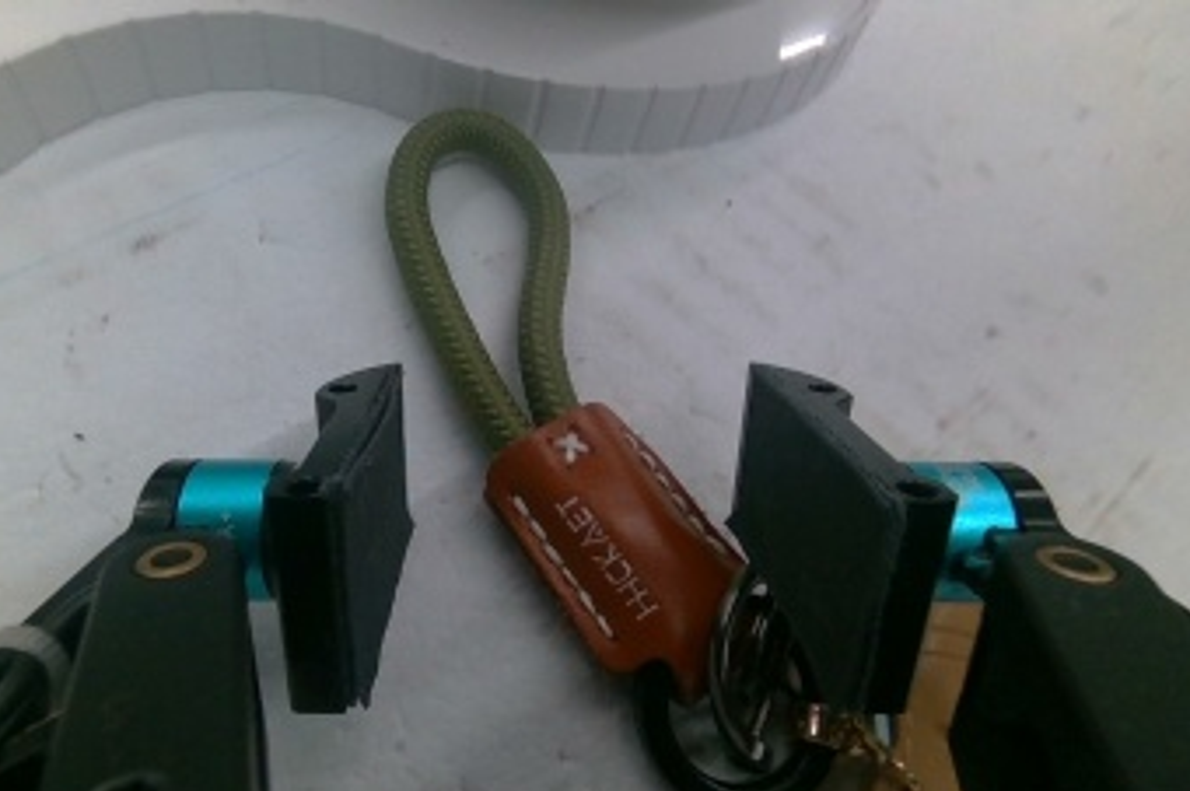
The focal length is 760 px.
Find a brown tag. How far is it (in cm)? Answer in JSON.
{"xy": [638, 565], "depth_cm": 9.7}
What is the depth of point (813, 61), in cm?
15.7
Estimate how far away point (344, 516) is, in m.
0.07
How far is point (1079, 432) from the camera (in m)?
0.14
